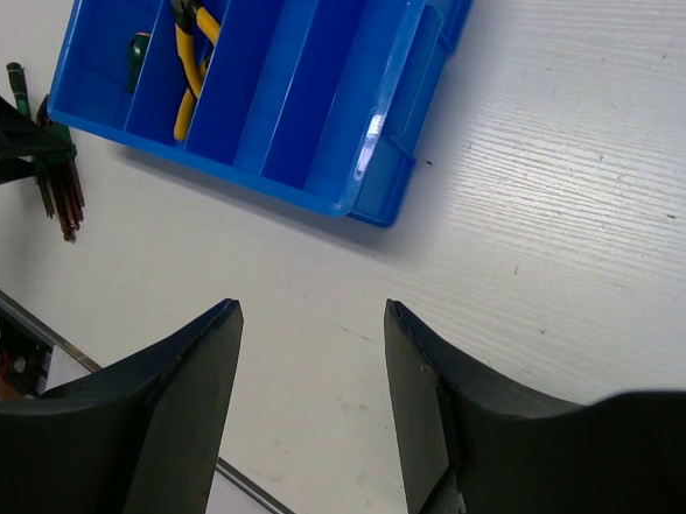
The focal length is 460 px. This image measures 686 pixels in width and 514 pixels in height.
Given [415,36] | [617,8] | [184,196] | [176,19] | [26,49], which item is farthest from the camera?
[26,49]

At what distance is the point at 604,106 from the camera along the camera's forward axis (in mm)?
285

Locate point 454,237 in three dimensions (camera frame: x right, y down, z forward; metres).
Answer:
(0.078, -0.014, 0.323)

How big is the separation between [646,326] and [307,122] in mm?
265

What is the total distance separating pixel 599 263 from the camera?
281 millimetres

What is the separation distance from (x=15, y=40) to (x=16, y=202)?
234mm

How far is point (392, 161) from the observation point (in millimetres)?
305

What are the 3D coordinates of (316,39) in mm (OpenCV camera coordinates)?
(-19, -158, 330)

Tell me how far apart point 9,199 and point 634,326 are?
0.72m

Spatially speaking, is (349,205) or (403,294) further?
(403,294)

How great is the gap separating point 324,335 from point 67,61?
350 mm

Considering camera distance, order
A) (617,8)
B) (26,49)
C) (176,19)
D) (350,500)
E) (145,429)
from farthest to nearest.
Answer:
(26,49) → (176,19) → (350,500) → (617,8) → (145,429)

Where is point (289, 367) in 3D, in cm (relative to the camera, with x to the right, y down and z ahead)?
(-4.4, 9.2, 37.8)

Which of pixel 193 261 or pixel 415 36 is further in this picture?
pixel 193 261

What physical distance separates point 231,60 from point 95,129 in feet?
0.44

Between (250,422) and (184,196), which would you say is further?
(184,196)

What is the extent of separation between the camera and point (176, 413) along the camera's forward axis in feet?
0.29

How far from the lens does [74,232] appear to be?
1.738ft

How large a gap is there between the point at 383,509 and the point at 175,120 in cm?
38.9

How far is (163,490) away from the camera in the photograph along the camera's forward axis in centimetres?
8.1

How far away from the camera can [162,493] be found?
8.1 cm

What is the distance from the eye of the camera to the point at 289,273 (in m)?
0.38

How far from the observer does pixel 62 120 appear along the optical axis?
41.1 centimetres
